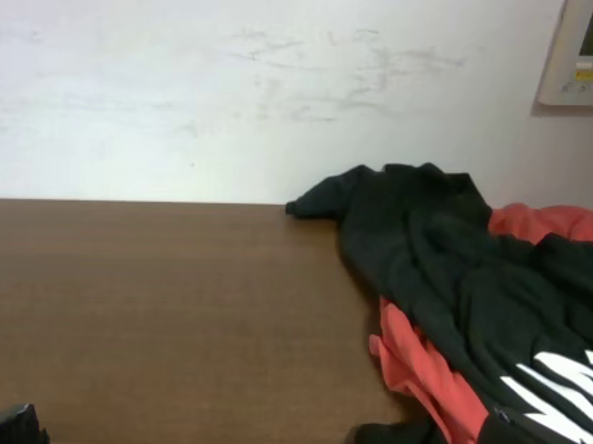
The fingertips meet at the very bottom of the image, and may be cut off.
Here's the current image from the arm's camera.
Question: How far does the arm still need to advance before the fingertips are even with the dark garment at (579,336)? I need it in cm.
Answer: The dark garment at (579,336) is 21 cm ahead.

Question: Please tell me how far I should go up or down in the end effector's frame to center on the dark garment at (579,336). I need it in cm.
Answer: It's 12 cm down in the gripper's frame.

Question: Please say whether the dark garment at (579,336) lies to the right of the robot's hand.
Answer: Yes.

